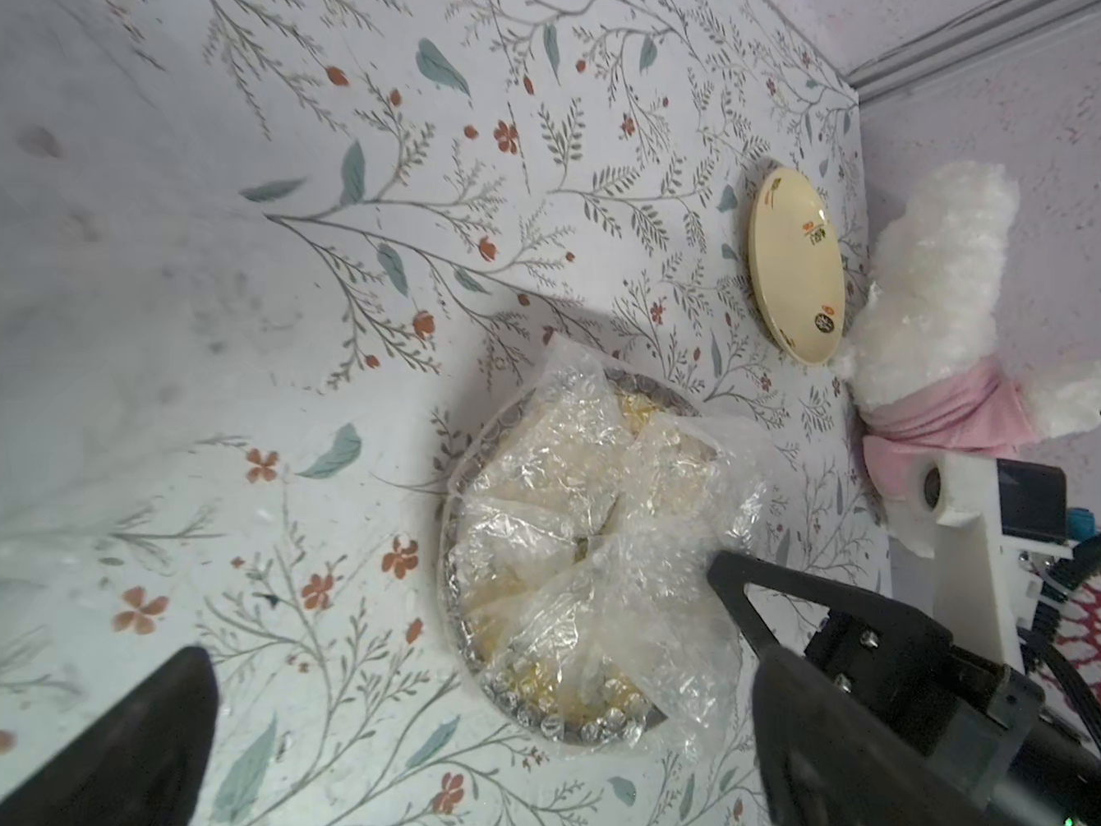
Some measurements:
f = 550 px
Question: Set the gripper width for the bubble wrap near (629, 487): how wide is it in centimetres?
Answer: 12

Question: Quick one: depth of the bubble wrap near (629, 487) in centimetres?
Answer: 24

